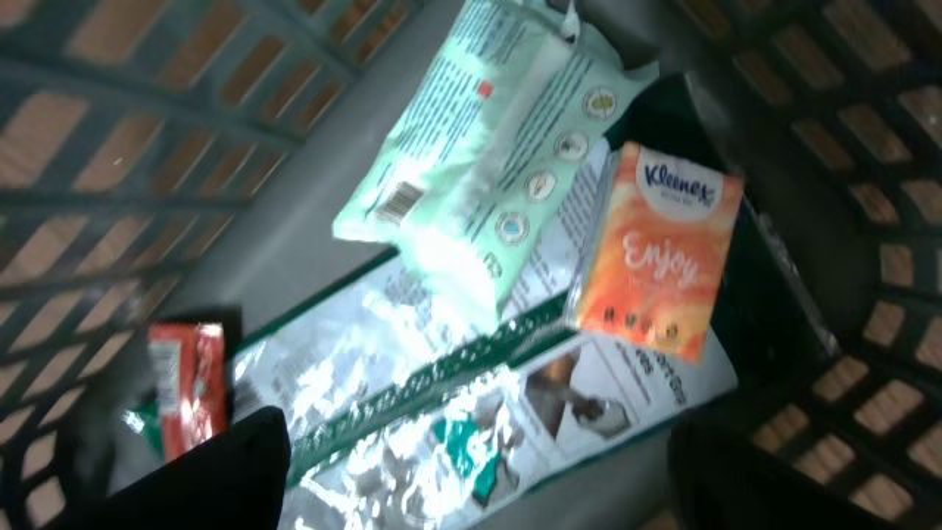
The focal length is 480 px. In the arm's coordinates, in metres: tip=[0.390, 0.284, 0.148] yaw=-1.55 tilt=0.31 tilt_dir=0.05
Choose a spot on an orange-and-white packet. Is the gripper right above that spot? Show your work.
Orange-and-white packet: at (642, 293)
Where the gripper would land: (474, 312)
Gap right in the image ≈ 0.061 m
Gap up in the image ≈ 0.012 m
Image right, in the arm's axes = (cos(yaw), sin(yaw)) = (cos(-1.55), sin(-1.55)) = (0.021, -1.000)
Image up, in the arm's axes = (-sin(yaw), cos(yaw)) = (1.000, 0.021)
Move = gap right × image right + gap up × image up = 0.061 × (0.021, -1.000) + 0.012 × (1.000, 0.021) = (0.013, -0.061) m
New position = tip + move = (0.390, 0.284) + (0.013, -0.061) = (0.403, 0.223) m
Distance to move = √(0.013² + (-0.061)²) = 0.062 m
Lined up (within 0.02 m)? 0.062 ≥ 0.02, so no
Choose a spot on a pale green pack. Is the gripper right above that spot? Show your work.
Pale green pack: at (521, 97)
Where the gripper would land: (474, 312)
Gap right in the image ≈ 0.018 m
Gap up in the image ≈ 0.084 m
Image right, in the arm's axes = (cos(yaw), sin(yaw)) = (cos(-1.55), sin(-1.55)) = (0.021, -1.000)
Image up, in the arm's axes = (-sin(yaw), cos(yaw)) = (1.000, 0.021)
Move = gap right × image right + gap up × image up = 0.018 × (0.021, -1.000) + 0.084 × (1.000, 0.021) = (0.084, -0.016) m
New position = tip + move = (0.390, 0.284) + (0.084, -0.016) = (0.474, 0.268) m
Distance to move = √(0.084² + (-0.016)²) = 0.086 m
Lined up (within 0.02 m)? 0.086 ≥ 0.02, so no
